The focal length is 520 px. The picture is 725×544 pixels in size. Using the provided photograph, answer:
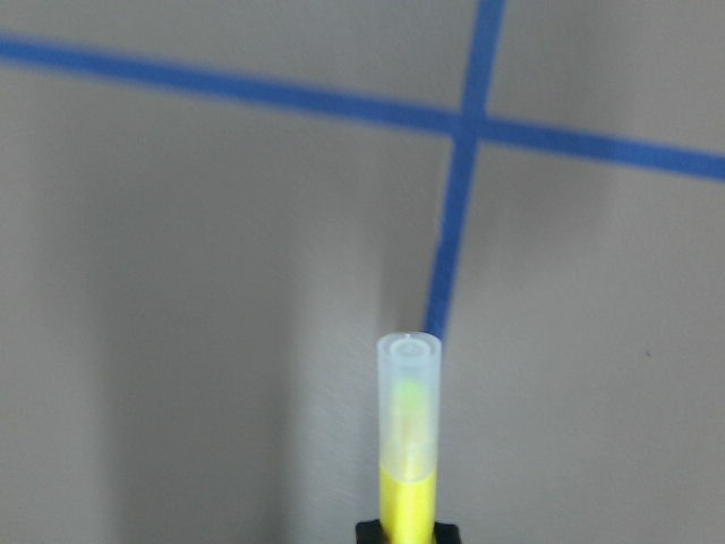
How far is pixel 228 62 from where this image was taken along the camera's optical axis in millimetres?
208

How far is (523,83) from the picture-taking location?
206 millimetres

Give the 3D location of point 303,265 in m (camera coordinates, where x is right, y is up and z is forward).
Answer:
(-0.026, 0.002, 0.225)

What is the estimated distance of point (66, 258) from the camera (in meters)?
0.23

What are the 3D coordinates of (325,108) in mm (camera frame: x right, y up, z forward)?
(-15, 65, 211)

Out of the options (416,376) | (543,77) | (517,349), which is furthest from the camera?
(517,349)

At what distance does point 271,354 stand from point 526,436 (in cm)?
12.2

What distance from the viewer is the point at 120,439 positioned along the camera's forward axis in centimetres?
24.5

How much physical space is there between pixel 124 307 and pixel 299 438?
0.323 feet

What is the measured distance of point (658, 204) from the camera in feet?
0.71

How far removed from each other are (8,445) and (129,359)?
77 mm

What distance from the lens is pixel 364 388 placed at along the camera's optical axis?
0.776ft

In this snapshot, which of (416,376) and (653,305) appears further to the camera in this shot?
(653,305)

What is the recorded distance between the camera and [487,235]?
22.0 centimetres

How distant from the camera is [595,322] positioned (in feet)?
0.74

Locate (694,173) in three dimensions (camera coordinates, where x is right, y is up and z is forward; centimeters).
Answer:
(13.5, 3.9, 21.2)

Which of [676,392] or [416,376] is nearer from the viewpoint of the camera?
[416,376]

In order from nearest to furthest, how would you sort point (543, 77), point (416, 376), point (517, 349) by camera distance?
1. point (416, 376)
2. point (543, 77)
3. point (517, 349)

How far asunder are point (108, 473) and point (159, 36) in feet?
0.65

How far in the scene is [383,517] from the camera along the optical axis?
0.580 feet

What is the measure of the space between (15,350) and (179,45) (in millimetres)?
155

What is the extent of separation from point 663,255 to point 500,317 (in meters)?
0.07

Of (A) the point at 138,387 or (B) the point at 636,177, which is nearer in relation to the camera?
(B) the point at 636,177
